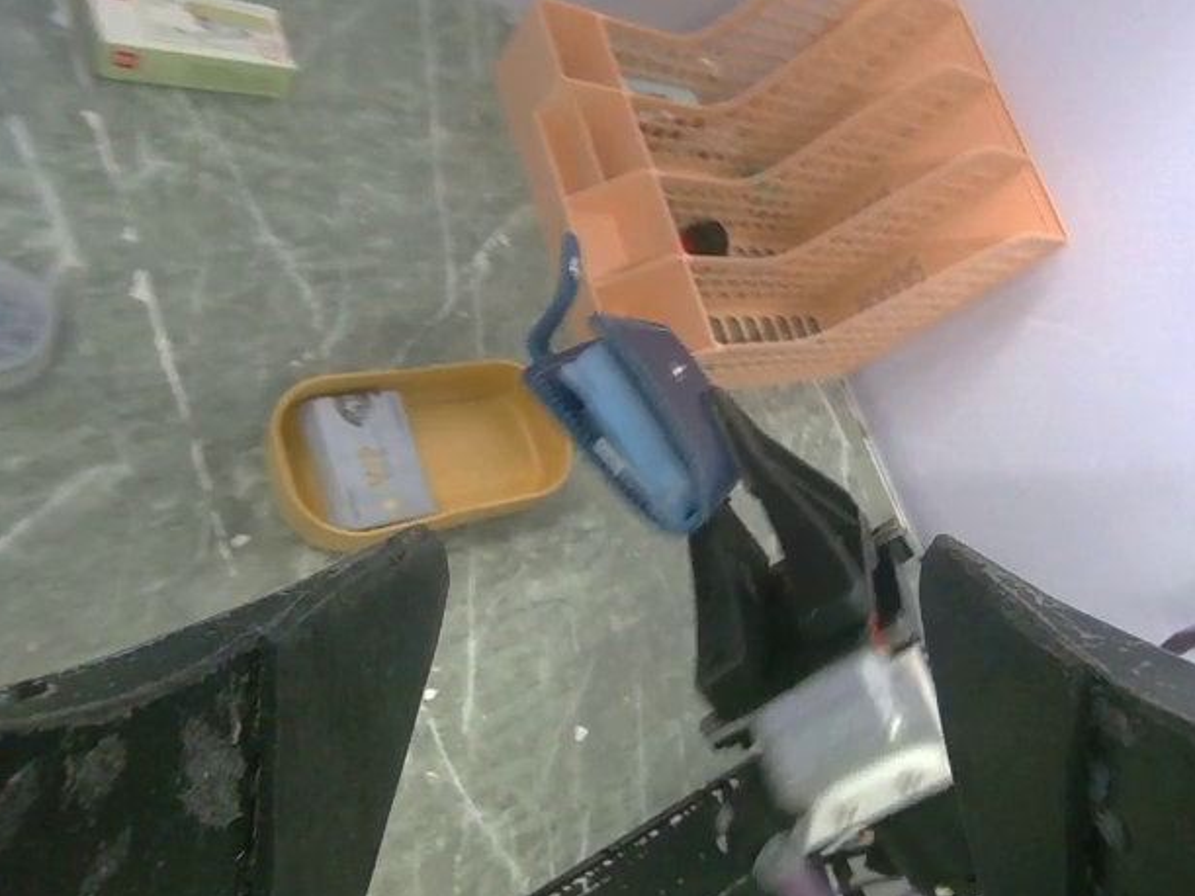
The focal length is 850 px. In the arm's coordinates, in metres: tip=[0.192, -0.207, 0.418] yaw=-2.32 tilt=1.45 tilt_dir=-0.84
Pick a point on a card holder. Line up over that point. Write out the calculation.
Card holder: pixel (622, 386)
Spot straight below the gripper: (203, 790)
Offset right in the picture ~ 0.036 m
Offset up in the picture ~ 0.092 m
Picture right, in the arm's axes = (cos(yaw), sin(yaw)) = (cos(-2.32), sin(-2.32)) = (-0.681, -0.732)
Picture up, in the arm's axes = (-sin(yaw), cos(yaw)) = (0.732, -0.681)
Move = offset right * picture right + offset up * picture up = 0.036 * (-0.681, -0.732) + 0.092 * (0.732, -0.681) = (0.043, -0.089) m
Goal = tip + move = (0.192, -0.207) + (0.043, -0.089) = (0.235, -0.296) m
Distance to move = sqrt(0.043**2 + (-0.089)**2) = 0.099 m
Lined up before the move (within 0.02 m)? 0.099 >= 0.02, so no
